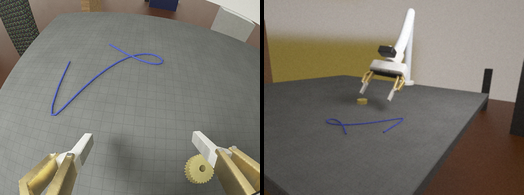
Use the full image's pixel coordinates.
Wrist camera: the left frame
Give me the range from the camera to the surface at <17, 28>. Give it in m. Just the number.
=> 1.004
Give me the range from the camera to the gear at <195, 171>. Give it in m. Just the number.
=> 0.144
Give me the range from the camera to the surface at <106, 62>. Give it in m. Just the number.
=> 0.252
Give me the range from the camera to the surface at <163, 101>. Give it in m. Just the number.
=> 0.212
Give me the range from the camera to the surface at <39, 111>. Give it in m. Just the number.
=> 0.192
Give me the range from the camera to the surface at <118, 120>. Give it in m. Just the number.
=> 0.193
